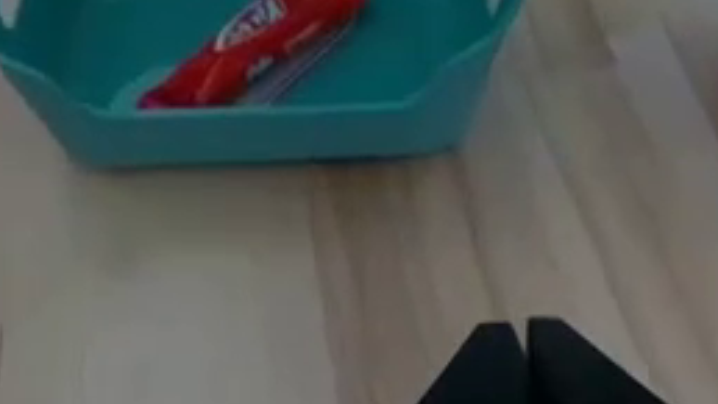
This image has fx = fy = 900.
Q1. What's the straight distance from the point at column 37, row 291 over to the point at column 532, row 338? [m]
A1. 0.207 m.

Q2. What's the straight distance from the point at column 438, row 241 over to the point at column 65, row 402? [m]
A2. 0.116 m.

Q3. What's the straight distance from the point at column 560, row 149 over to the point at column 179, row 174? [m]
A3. 0.124 m.

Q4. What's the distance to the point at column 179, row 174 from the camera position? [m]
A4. 0.292 m.

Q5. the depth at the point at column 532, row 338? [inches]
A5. 3.8 in.

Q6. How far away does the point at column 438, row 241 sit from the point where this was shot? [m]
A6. 0.278 m.

